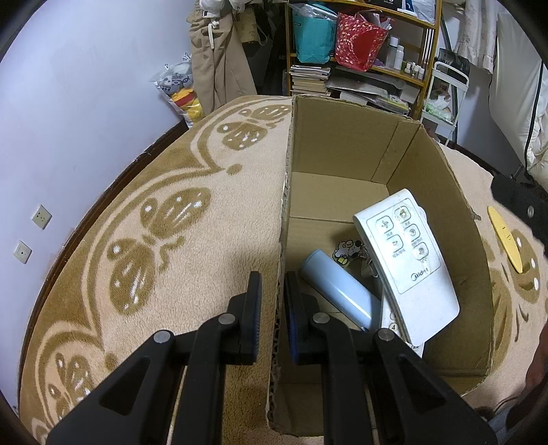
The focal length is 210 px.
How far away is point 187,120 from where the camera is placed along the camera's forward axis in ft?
3.267

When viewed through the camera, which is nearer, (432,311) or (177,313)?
(432,311)

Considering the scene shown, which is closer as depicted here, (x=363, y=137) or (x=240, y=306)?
(x=240, y=306)

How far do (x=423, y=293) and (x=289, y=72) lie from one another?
1063 millimetres

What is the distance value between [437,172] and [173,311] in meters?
0.293

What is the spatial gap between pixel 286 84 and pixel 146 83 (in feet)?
2.367

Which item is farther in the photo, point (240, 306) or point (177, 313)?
point (177, 313)

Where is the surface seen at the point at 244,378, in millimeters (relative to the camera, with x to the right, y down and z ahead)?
(-23, 134, 147)

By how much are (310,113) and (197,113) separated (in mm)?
976

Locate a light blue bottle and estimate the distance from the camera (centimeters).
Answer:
[338,291], 16.1 centimeters

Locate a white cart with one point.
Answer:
(445, 99)

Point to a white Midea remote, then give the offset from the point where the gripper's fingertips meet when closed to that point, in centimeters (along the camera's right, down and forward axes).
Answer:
(407,259), offset (9.0, -1.1, -1.3)

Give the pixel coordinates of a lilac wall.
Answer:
[85, 119]

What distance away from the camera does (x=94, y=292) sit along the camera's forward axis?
0.647 feet

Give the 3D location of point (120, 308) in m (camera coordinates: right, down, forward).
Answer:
(-0.178, 0.100, 0.189)

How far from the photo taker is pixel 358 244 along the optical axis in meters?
0.201

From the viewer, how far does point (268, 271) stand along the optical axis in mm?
209

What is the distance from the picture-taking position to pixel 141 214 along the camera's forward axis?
263mm

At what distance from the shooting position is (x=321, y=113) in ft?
0.611

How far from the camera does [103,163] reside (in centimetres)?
75.0

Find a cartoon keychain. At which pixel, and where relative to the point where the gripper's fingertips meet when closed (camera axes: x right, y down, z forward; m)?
[346, 251], offset (0.076, -0.007, 0.072)

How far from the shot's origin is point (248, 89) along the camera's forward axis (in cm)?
89.8

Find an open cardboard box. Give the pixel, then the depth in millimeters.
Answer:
(441, 191), 142 millimeters
